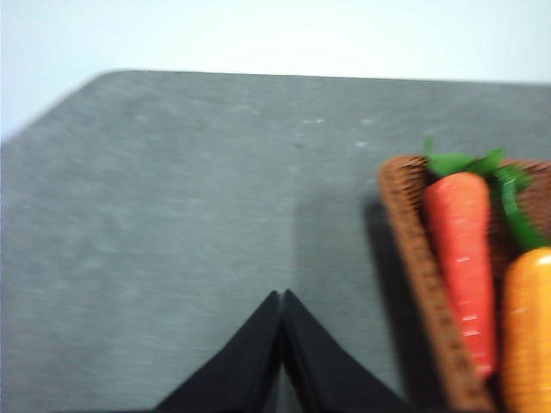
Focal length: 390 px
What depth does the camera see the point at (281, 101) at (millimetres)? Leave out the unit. 609
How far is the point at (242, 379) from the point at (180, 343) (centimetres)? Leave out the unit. 18.6
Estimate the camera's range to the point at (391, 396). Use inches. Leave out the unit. 2.8
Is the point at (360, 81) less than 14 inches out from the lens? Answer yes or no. No
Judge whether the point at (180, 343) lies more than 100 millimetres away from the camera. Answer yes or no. Yes
